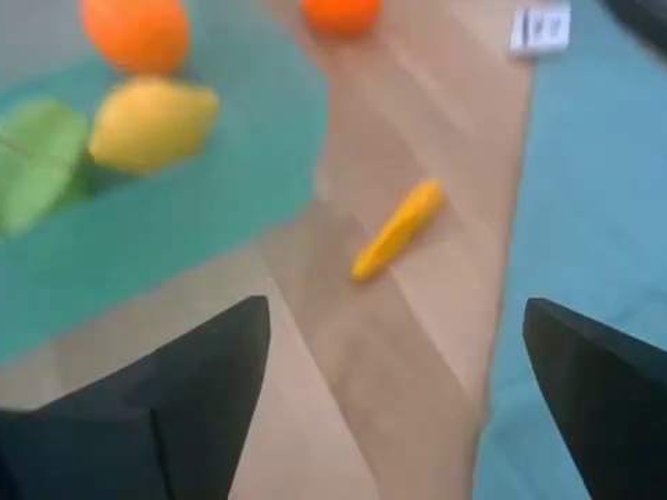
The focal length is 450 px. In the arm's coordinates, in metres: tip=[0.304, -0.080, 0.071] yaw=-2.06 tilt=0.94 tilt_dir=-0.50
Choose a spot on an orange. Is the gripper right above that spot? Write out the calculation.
Orange: at (136, 28)
Going straight down, the gripper lands at: (385, 407)
Offset right in the image ≈ -0.126 m
Offset up in the image ≈ 0.179 m
Image right, in the arm's axes = (cos(yaw), sin(yaw)) = (cos(-2.06), sin(-2.06)) = (-0.470, -0.883)
Image up, in the arm's axes = (-sin(yaw), cos(yaw)) = (0.883, -0.470)
Move = offset right × image right + offset up × image up = -0.126 × (-0.470, -0.883) + 0.179 × (0.883, -0.470) = (0.217, 0.027) m
Goal = tip + move = (0.304, -0.080) + (0.217, 0.027) = (0.521, -0.053) m
Distance to move = √(0.217² + 0.027²) = 0.219 m
Lined up (within 0.02 m)? 0.219 ≥ 0.02, so no
